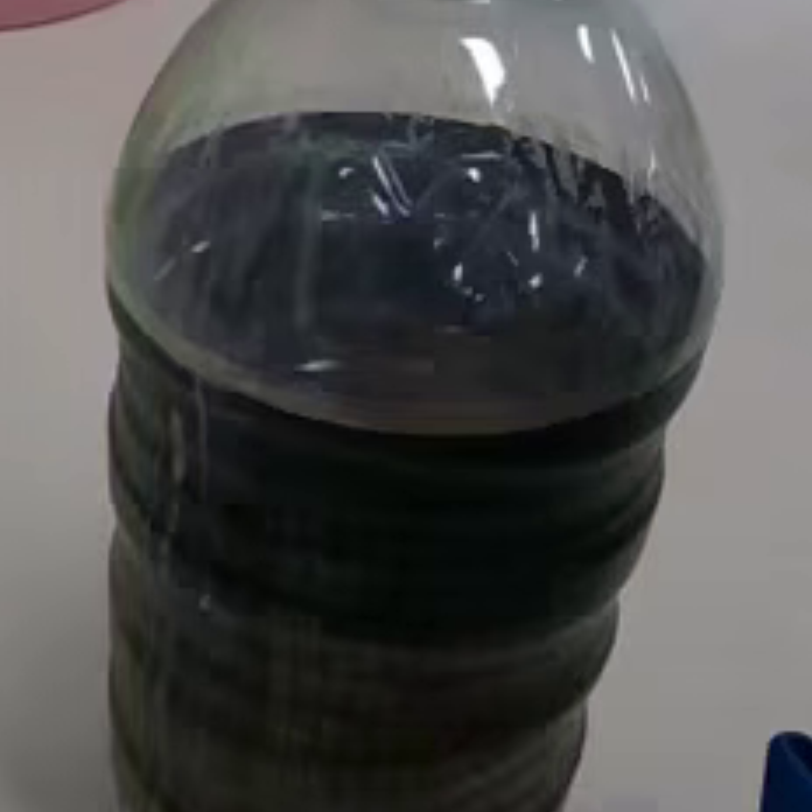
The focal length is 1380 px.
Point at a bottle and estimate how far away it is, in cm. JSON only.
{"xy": [407, 295], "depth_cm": 12.8}
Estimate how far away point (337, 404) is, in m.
0.133
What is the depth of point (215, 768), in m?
0.172
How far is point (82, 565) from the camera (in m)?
0.272
